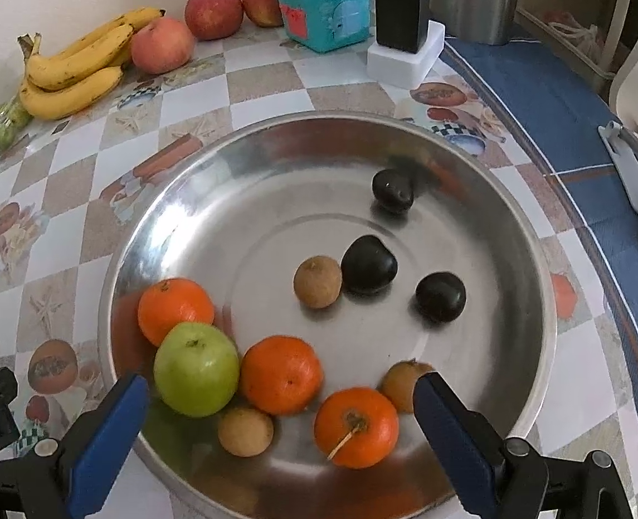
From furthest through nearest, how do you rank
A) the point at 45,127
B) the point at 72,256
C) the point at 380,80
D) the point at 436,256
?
the point at 45,127 → the point at 380,80 → the point at 72,256 → the point at 436,256

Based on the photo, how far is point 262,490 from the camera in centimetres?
12.8

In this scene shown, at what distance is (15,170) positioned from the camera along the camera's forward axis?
27.9 centimetres

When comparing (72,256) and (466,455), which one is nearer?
(466,455)

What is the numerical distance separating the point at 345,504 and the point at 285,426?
4.9cm

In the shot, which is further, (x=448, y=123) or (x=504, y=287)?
(x=448, y=123)

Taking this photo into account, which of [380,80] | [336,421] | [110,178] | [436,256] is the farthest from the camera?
[380,80]

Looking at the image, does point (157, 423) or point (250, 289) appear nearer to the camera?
point (157, 423)

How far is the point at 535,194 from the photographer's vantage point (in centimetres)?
21.0

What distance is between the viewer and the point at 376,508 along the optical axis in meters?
0.115

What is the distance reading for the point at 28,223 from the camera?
23.6cm

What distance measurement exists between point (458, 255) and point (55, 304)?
27.5 cm

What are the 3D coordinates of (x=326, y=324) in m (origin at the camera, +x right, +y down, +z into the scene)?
(0.004, 0.034, 0.178)

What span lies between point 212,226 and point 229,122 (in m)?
0.107

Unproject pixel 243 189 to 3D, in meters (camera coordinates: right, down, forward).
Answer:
(-0.048, -0.046, 0.216)

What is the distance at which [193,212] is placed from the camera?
0.203 meters

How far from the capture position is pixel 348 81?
0.279 metres

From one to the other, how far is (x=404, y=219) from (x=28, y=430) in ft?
0.949

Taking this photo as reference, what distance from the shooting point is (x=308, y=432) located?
0.151 metres

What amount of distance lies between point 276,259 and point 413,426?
119 mm

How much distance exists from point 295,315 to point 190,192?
10.0cm

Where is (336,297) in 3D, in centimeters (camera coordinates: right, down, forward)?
(0.9, 1.9, 17.1)

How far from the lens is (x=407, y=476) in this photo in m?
0.130
